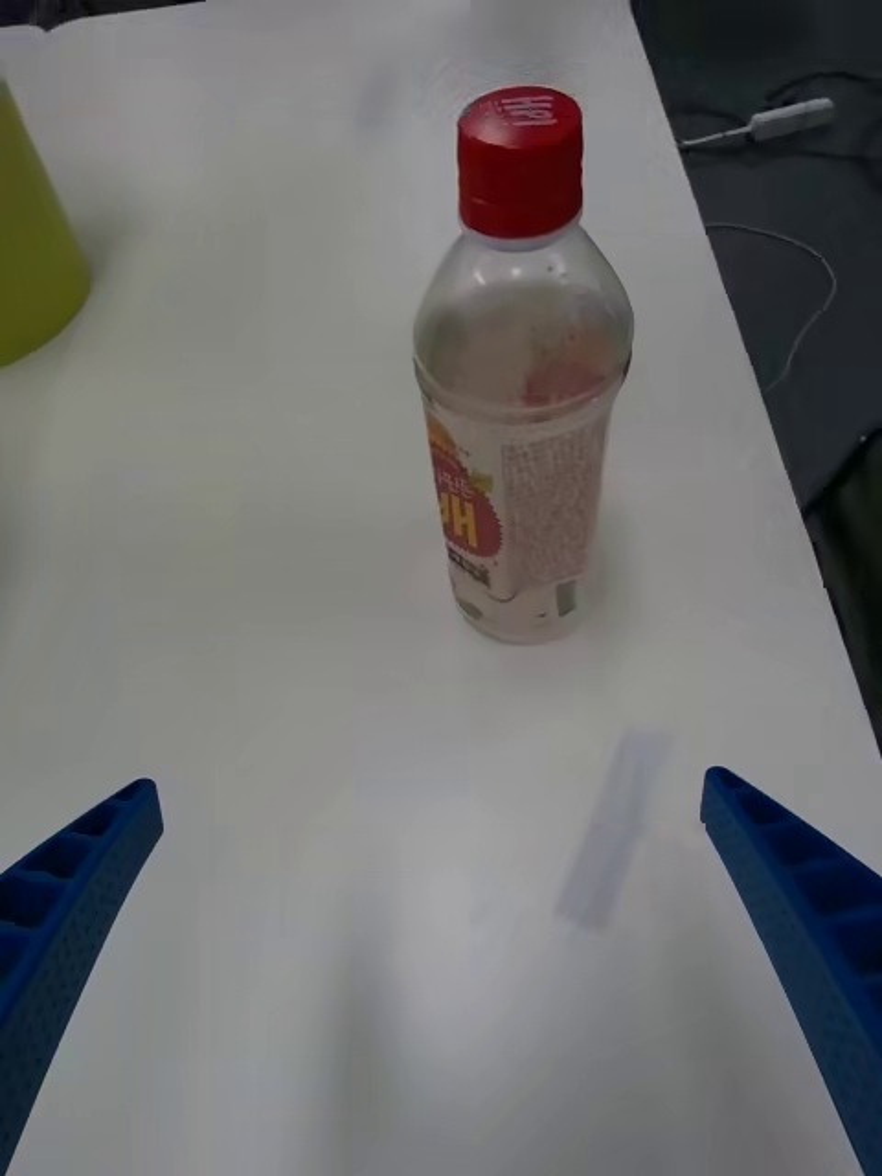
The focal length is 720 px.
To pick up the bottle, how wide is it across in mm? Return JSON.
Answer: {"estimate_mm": 64}
